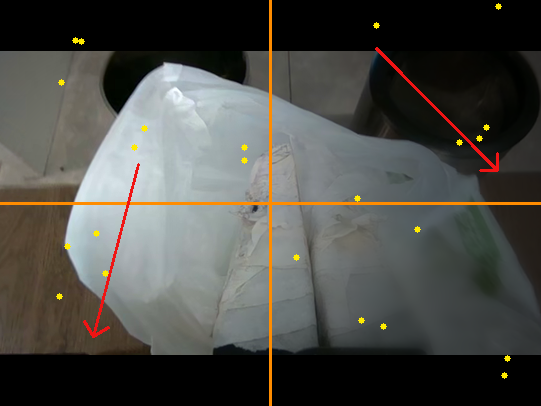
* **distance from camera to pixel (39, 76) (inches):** 31.6
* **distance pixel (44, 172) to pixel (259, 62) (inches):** 20.8
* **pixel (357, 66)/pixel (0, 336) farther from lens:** pixel (357, 66)
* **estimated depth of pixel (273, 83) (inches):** 35.0
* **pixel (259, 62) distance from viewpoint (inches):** 35.9
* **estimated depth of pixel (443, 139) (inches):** 18.8
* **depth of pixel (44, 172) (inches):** 32.4
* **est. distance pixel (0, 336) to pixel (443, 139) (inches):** 31.8
